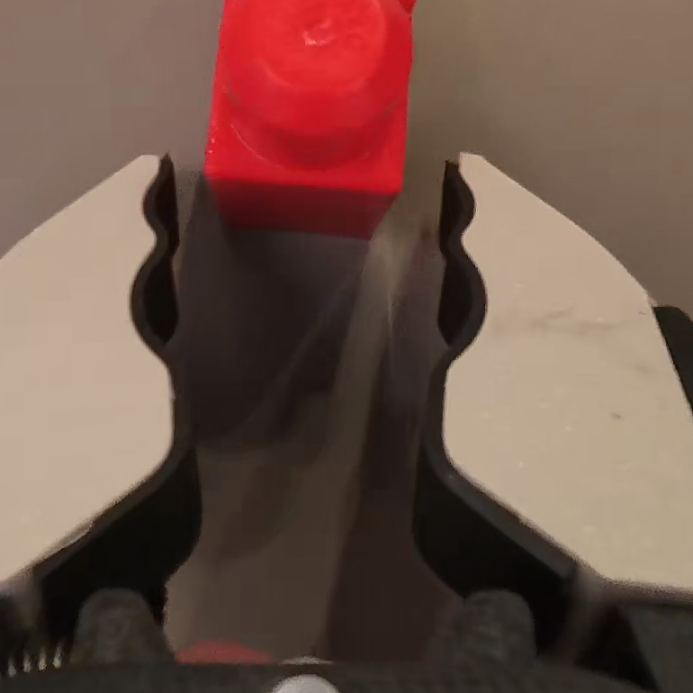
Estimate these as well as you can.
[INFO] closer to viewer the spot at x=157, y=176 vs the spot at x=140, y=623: the spot at x=140, y=623
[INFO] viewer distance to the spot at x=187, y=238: 5.7 inches
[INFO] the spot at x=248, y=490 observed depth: 5.7 inches
